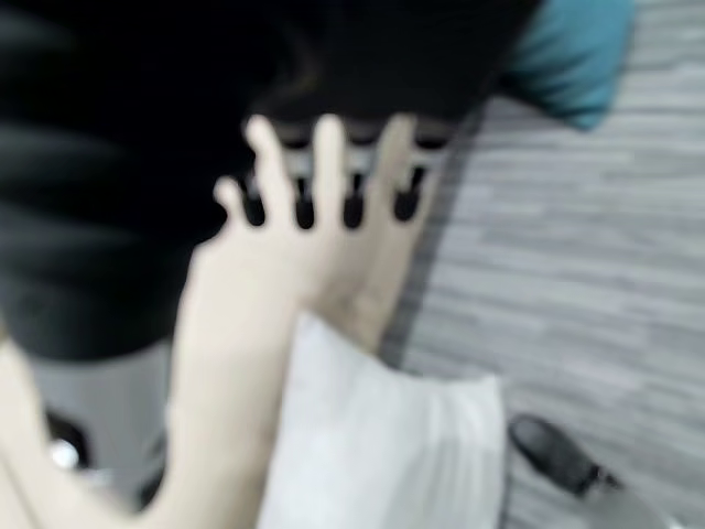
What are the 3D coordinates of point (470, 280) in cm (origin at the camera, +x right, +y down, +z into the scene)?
(27.9, -0.2, 71.9)

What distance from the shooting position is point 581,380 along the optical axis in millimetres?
575

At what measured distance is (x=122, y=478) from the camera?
7.0cm

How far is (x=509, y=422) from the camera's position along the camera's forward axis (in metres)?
0.58

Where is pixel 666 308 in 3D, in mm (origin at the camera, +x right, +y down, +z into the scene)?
(540, 44, 566)

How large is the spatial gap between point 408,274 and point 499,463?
399 mm

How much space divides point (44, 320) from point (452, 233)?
0.80 m

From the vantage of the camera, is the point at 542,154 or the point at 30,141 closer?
the point at 30,141

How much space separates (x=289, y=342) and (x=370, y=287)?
21.5 cm

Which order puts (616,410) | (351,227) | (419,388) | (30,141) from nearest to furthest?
1. (30,141)
2. (351,227)
3. (419,388)
4. (616,410)

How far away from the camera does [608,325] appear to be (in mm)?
592

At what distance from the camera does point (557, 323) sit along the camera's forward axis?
62.5 cm

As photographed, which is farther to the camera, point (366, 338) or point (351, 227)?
point (366, 338)

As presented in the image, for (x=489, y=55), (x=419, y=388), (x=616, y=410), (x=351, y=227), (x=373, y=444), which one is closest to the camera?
(x=489, y=55)

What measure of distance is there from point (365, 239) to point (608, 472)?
48.8 cm

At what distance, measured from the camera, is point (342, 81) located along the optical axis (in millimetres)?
75

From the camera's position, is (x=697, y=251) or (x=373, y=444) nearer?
(x=373, y=444)

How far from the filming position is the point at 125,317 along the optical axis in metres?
0.06

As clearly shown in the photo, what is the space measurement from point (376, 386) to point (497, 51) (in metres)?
0.38

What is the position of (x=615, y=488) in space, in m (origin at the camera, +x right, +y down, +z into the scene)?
(0.388, 0.288, 0.480)

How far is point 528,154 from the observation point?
775mm

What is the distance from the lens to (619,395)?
54.6 centimetres

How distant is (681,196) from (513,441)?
53.0 cm
